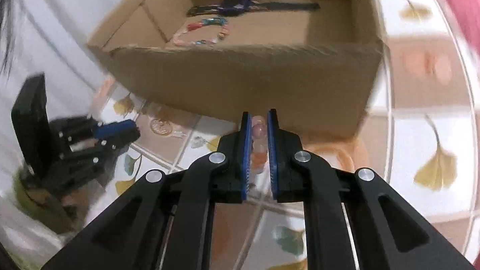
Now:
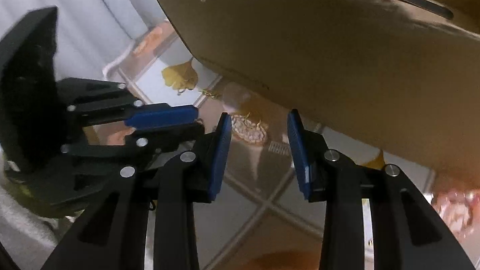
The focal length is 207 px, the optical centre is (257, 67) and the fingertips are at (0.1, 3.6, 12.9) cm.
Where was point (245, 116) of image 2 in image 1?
[159, 120]
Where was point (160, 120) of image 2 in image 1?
[112, 130]
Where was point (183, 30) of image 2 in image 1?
[119, 77]
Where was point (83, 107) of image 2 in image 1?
[67, 132]
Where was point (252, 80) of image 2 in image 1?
[164, 98]
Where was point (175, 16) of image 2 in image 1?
[112, 69]
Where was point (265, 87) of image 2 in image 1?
[170, 101]
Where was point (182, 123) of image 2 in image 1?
[124, 129]
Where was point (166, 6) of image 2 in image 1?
[105, 64]
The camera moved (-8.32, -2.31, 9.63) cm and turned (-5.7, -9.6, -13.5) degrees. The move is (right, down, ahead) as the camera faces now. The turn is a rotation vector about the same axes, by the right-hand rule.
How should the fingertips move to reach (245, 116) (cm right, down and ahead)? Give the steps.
Match in image 1: (159, 120)
Lens distortion: too large to triangulate
Estimated depth ~ 16.2 cm
Right of the camera = (x - centre x) * depth / focal length = (245 - 257) * 16.2 / 207 = -0.9 cm
Down from the camera = (y - centre y) * depth / focal length = (116 - 67) * 16.2 / 207 = 3.8 cm
From the fingertips = (right, down, depth) - fingertips = (-0.9, 3.8, 16.2) - (0.1, 3.6, 12.9) = (-1.0, 0.2, 3.3) cm
Between the fingers? no
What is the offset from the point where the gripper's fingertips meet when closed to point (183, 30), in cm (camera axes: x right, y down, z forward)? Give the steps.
Match in image 1: (119, 77)
Lens distortion: too large to triangulate
Estimated depth ~ 16.1 cm
Right of the camera ~ -6.1 cm
Down from the camera ~ -3.1 cm
From the fingertips = (right, down, depth) - fingertips = (-6.1, -3.1, 16.1) - (0.1, 3.6, 12.9) = (-6.2, -6.7, 3.2) cm
Between the fingers? no
